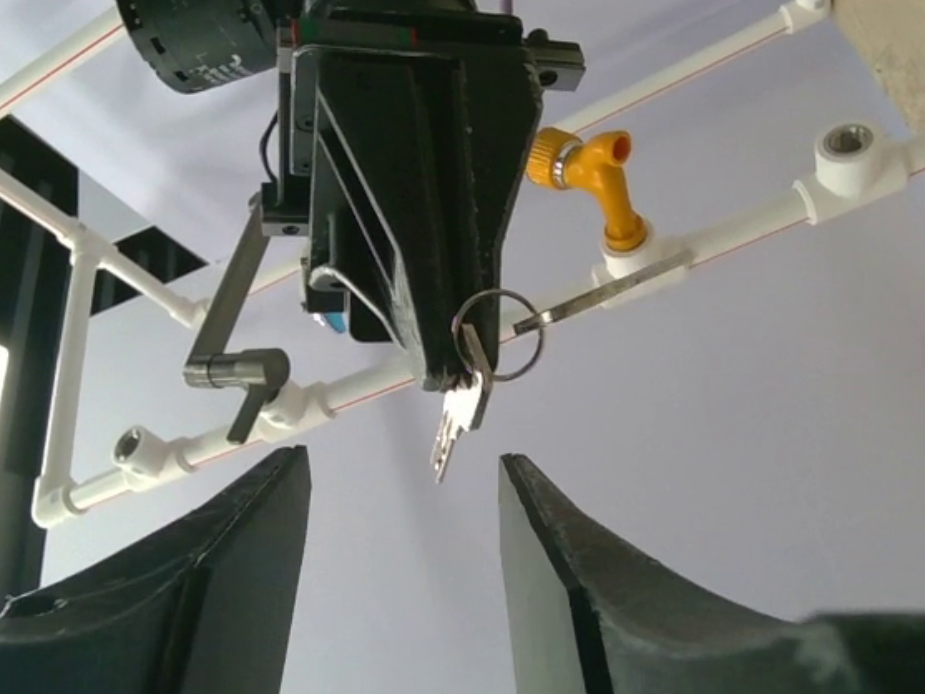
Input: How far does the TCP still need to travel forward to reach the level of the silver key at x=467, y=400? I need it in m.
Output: 0.008
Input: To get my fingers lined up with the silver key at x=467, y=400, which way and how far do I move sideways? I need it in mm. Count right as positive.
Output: +13
